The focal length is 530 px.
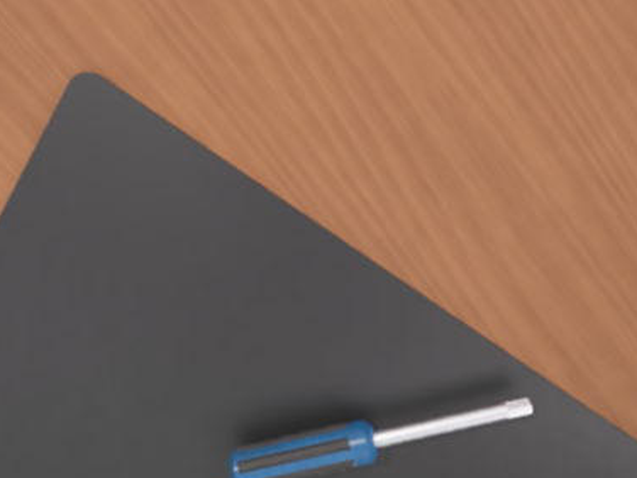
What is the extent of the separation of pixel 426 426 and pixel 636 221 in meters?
0.120

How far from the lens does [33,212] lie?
0.221 meters

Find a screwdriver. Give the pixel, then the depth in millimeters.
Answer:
[348, 444], 218 millimeters

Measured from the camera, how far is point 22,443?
0.800ft

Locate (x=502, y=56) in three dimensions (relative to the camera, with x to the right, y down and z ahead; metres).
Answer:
(0.069, -0.068, 0.204)

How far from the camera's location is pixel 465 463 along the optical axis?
23.9cm

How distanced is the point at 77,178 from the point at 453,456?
0.665ft

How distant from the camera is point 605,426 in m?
0.233

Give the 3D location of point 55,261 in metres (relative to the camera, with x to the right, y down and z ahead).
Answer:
(-0.111, 0.010, 0.225)

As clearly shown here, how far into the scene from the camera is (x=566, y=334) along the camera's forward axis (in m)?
0.226

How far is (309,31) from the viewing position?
0.671 feet

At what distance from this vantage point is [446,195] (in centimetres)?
21.6

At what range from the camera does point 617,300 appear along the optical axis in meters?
0.223
